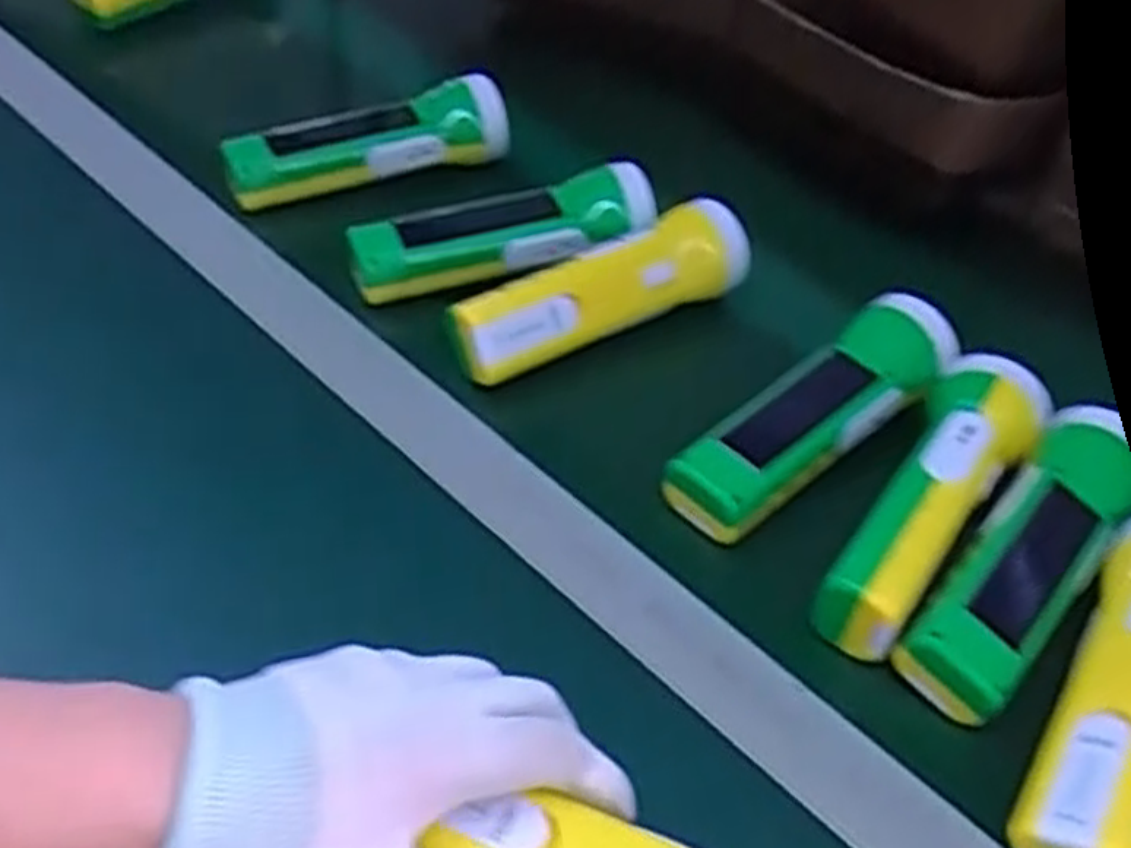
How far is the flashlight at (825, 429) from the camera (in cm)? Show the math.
Opposite edges: (682, 517), (941, 312)
Real span ≈ 16.1 cm
Apparent span = sqrt((941 - 682)^2 + (517 - 312)^2) = 330 px
Focal length ≈ 1110 px
Distance = focal length * real span / apparent span = 1110 * 16.1 / 330 = 54.2 cm
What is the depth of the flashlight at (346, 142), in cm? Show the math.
Opposite edges: (226, 180), (506, 111)
Real span ≈ 17.9 cm
Apparent span = sqrt((506 - 226)^2 + (180 - 111)^2) = 288 px
Distance = focal length * real span / apparent span = 1110 * 17.9 / 288 = 69.0 cm
